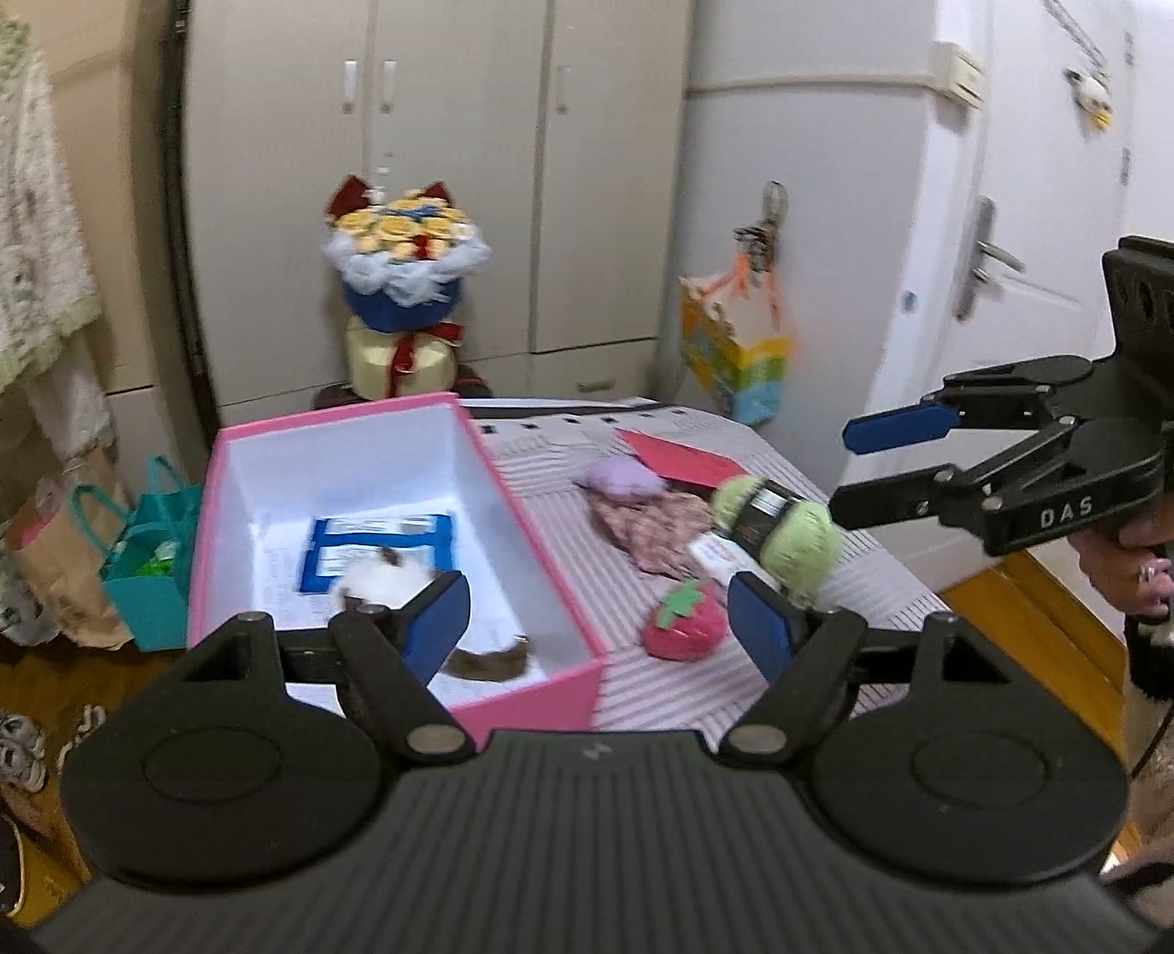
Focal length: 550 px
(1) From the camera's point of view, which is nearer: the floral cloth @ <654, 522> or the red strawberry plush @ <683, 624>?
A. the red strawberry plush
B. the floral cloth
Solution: A
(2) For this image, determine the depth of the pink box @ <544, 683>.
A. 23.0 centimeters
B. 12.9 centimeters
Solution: A
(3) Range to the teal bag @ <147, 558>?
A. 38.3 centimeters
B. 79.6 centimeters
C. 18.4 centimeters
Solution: B
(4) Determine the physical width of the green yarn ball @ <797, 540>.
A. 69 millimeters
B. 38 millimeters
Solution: A
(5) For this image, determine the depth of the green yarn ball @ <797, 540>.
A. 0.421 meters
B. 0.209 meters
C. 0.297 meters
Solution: A
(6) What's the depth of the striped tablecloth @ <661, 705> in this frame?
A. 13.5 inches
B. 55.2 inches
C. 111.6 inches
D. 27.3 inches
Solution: A
